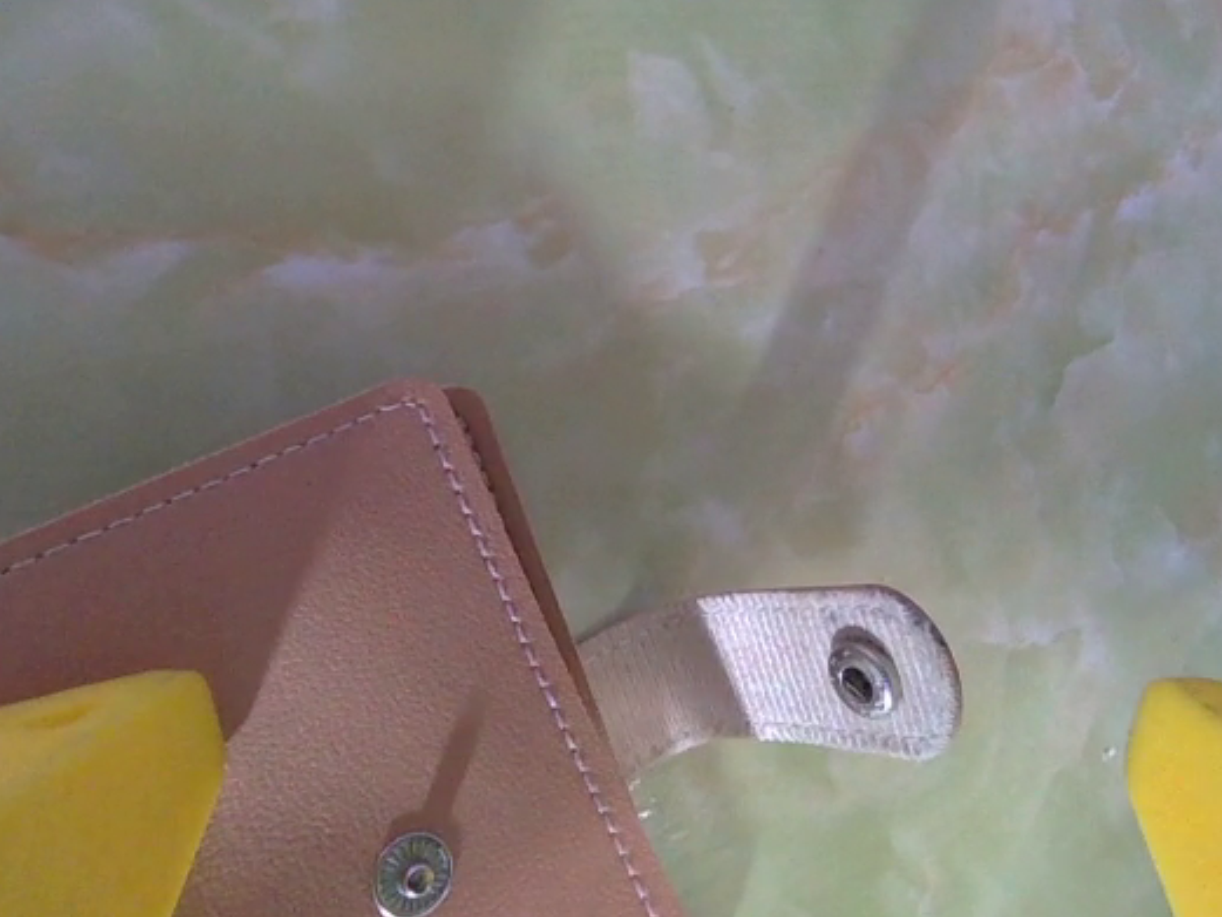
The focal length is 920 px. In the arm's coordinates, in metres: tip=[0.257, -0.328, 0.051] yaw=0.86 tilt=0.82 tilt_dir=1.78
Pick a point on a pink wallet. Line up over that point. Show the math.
Pink wallet: at (338, 566)
Going straight down, the gripper lands at: (563, 629)
Gap right in the picture ≈ -0.027 m
Gap up in the picture ≈ 0.008 m
Picture right, in the arm's axes = (cos(yaw), sin(yaw)) = (cos(0.86), sin(0.86)) = (0.652, 0.758)
Picture up, in the arm's axes = (-sin(yaw), cos(yaw)) = (-0.758, 0.652)
Move = gap right × picture right + gap up × picture up = -0.027 × (0.652, 0.758) + 0.008 × (-0.758, 0.652) = (-0.024, -0.015) m
New position = tip + move = (0.257, -0.328) + (-0.024, -0.015) = (0.233, -0.343) m
Distance to move = √((-0.024)² + (-0.015)²) = 0.028 m
Already lined up (within 0.02 m)? 0.028 ≥ 0.02, so no
